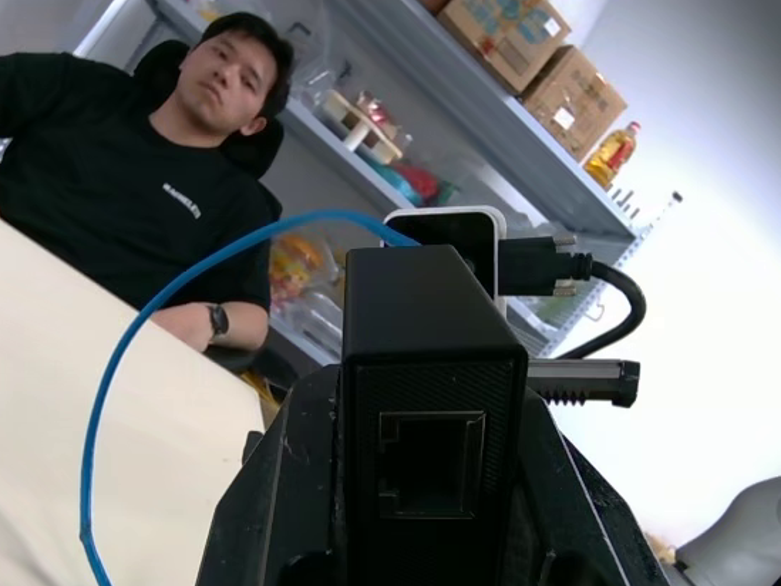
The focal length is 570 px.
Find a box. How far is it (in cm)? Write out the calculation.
Pixel: (571, 98)
Opposite edges: (543, 70), (605, 132)
Size in pixels = sqrt((605 - 543)^2 + (132 - 70)^2) = 88 px
True size ≈ 22.7 cm
Distance = focal length * true size / size in pixels = 570 * 22.7 / 88 = 147.0 cm
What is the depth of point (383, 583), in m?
0.07
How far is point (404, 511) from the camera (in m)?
0.07
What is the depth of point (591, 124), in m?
1.44
